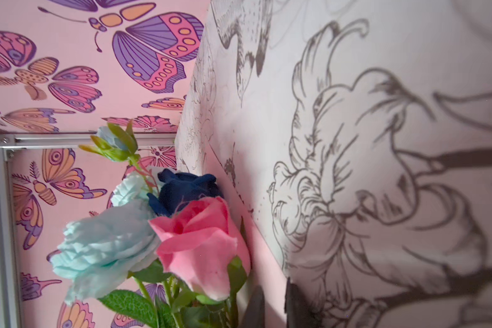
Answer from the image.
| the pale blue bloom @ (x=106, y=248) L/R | left |
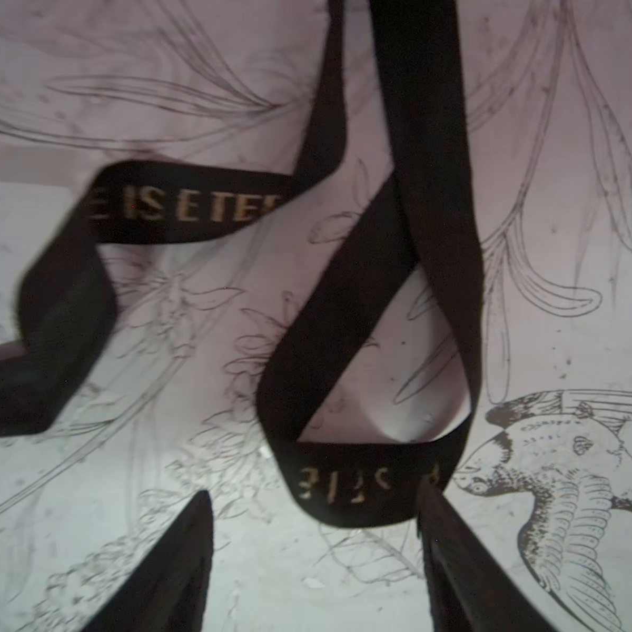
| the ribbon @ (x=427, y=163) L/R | right |
